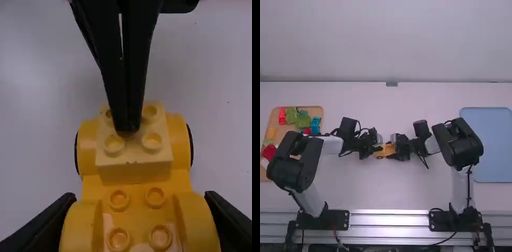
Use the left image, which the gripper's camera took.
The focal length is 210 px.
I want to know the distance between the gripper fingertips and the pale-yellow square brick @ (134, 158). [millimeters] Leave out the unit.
23
